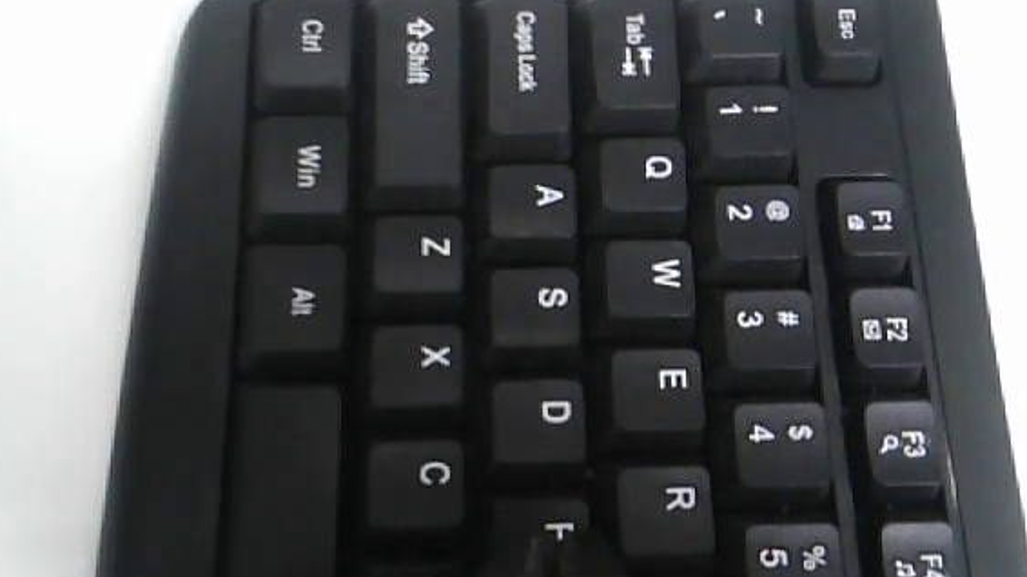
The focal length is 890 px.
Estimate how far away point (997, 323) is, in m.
0.172
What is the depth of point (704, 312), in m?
0.147
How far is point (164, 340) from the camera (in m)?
0.145
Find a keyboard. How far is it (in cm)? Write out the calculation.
Position in the image: (614, 265)
Edges: (117, 430), (1006, 430)
Size in pixels = 1006 − 117 = 889 px
Physical size ≈ 14.2 cm
Distance from the camera = focal length × physical size / size in pixels = 890 × 14.2 / 889 = 14.2 cm
